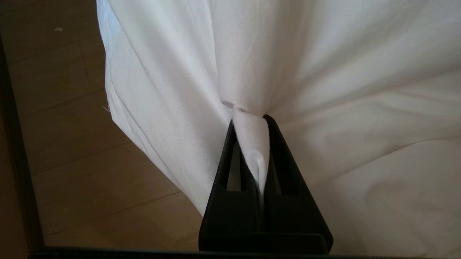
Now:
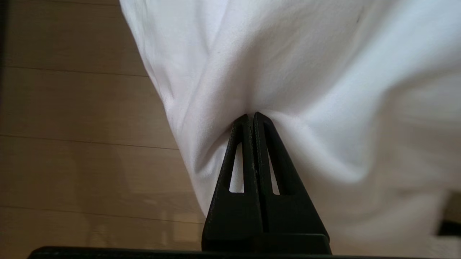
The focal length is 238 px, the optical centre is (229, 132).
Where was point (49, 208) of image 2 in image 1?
out of view
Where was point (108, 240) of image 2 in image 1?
out of view
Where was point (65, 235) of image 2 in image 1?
out of view
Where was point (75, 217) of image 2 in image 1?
out of view
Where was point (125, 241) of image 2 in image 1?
out of view
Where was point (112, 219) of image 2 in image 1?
out of view
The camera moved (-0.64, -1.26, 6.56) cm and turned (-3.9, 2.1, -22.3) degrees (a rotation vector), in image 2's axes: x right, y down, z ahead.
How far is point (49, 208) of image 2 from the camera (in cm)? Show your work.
Match in image 1: out of view, so can't triangulate
Depth ≈ 66.2 cm
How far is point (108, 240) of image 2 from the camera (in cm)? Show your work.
Match in image 1: out of view, so can't triangulate
Depth ≈ 65.9 cm
